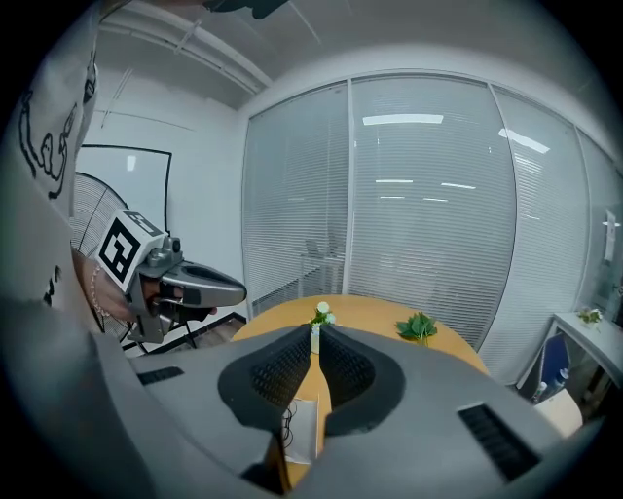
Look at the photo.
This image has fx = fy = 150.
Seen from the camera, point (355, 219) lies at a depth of 0.96 metres.
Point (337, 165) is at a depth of 0.96 metres.
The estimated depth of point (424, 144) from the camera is 0.67 metres.
